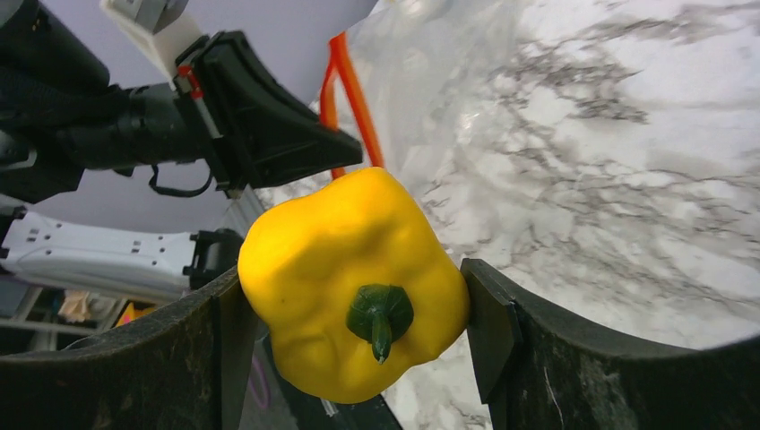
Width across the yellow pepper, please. about 5.7 cm
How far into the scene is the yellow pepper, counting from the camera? about 11.4 cm
